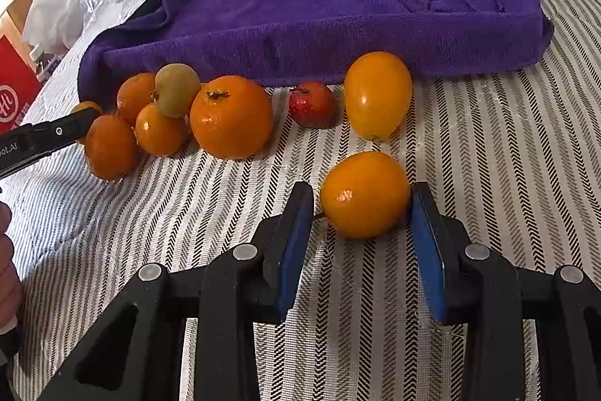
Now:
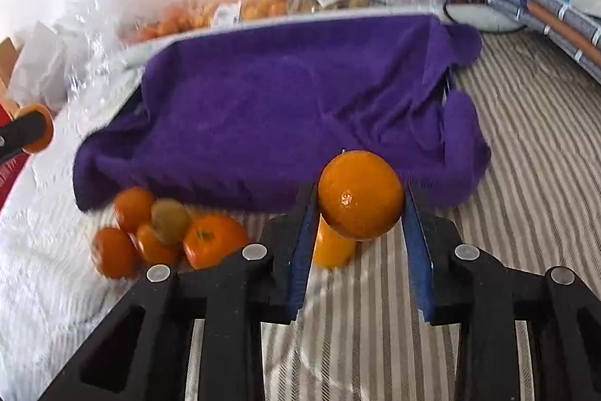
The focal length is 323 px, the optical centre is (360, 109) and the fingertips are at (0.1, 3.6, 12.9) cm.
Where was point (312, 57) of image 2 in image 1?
out of view
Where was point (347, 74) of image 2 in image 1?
out of view
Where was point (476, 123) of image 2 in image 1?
out of view
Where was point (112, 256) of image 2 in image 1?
[108, 150]
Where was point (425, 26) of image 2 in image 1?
out of view
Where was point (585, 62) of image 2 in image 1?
out of view
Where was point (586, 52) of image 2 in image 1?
out of view
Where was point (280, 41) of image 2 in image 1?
out of view
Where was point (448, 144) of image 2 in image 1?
[509, 6]
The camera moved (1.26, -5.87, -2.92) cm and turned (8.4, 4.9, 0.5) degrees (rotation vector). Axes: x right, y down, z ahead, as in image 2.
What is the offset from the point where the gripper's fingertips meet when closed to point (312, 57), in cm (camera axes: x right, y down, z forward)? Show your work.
Match in image 1: out of view, so can't triangulate
Estimated depth ≈ 33.5 cm
Right of the camera ≈ -5.1 cm
Down from the camera ≈ -5.5 cm
From the fingertips = (right, down, depth) − fingertips = (-5.1, -5.5, 33.5) − (0.1, 3.6, 12.9) = (-5.2, -9.1, 20.6) cm
If I closed now, would that point be between the fingertips? no
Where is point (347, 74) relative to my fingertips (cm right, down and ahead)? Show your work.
Match in image 1: out of view, so can't triangulate
Estimated depth ≈ 30.3 cm
Right of the camera = (x − centre x) × depth / focal length = (347 − 360) × 30.3 / 323 = -1.2 cm
Down from the camera = (y − centre y) × depth / focal length = (74 − 109) × 30.3 / 323 = -3.3 cm
From the fingertips = (right, down, depth) − fingertips = (-1.2, -3.3, 30.3) − (0.1, 3.6, 12.9) = (-1.3, -6.9, 17.4) cm
If I closed now, would that point be between the fingertips? no
